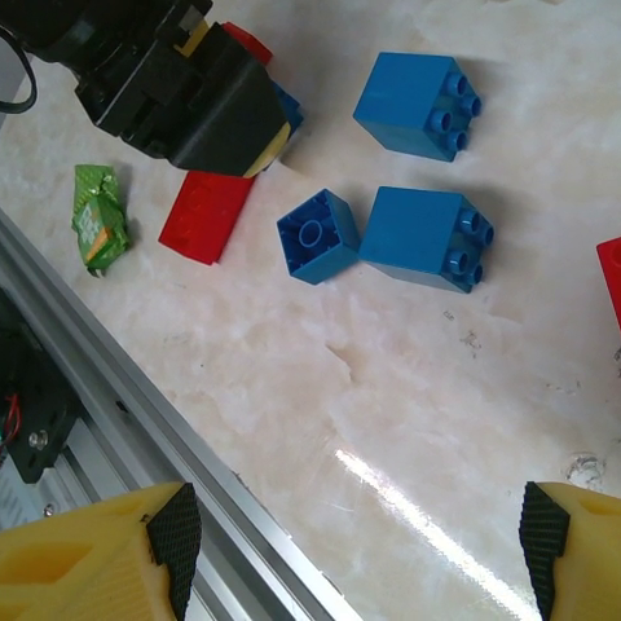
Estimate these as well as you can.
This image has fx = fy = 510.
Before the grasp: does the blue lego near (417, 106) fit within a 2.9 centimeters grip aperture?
No
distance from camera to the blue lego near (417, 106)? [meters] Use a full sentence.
Looking through the camera, the blue lego near (417, 106) is about 0.206 meters away.
